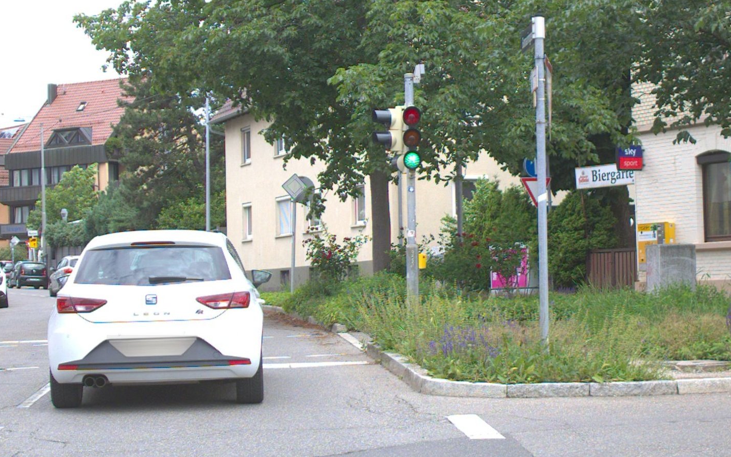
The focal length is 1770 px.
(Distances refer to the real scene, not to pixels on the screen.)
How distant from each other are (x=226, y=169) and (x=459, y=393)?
6085cm

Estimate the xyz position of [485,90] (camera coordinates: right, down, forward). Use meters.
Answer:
(1.85, -2.12, 27.44)

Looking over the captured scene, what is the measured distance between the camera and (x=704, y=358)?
17096 mm

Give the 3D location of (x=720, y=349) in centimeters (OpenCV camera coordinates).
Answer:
(344, 116, 1722)

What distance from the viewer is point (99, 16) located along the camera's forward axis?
104 ft

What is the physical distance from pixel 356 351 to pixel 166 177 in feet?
194

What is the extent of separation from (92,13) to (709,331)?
55.8 ft

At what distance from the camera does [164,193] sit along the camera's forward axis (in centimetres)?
7503

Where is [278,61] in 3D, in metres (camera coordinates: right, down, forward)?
(-1.41, -2.68, 28.52)

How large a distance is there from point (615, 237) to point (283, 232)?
942 inches

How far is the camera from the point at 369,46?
99.8 feet

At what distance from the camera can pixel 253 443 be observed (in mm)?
11907

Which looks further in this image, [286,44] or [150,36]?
[150,36]

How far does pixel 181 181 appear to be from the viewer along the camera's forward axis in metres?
77.6

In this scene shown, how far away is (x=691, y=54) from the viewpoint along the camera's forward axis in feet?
73.4

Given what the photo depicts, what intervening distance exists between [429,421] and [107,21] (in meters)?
19.5

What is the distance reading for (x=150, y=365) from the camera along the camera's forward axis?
522 inches

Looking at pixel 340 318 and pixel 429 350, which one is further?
pixel 340 318

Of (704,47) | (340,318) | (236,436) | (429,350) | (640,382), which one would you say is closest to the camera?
(236,436)

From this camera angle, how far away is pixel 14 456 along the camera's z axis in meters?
11.3

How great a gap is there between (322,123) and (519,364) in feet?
67.3

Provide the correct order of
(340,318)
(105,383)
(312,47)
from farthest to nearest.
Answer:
(312,47), (340,318), (105,383)
